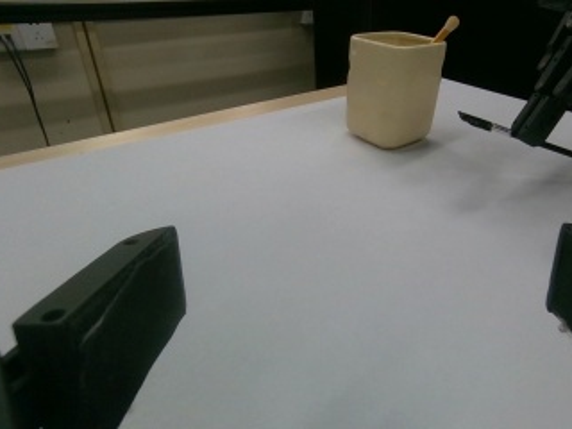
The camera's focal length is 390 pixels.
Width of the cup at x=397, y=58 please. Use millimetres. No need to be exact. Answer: 98
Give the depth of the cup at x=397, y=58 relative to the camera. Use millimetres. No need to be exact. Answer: 378
